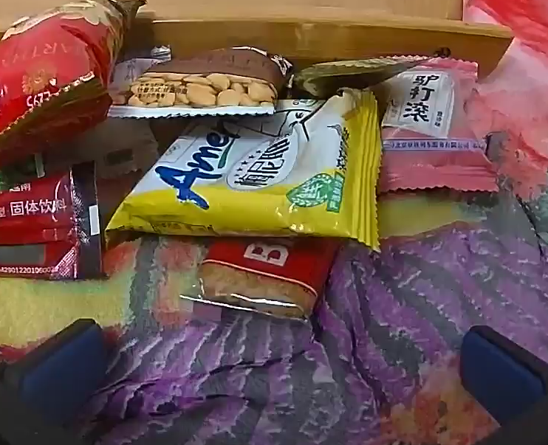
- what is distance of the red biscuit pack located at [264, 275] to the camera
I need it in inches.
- 6.1 in
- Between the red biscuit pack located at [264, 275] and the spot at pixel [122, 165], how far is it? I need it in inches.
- 2.4 in
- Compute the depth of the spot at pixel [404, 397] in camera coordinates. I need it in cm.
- 13.8 cm
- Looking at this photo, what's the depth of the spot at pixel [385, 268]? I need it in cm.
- 16.5 cm
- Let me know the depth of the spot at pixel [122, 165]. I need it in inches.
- 6.9 in
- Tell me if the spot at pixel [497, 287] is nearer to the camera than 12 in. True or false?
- true
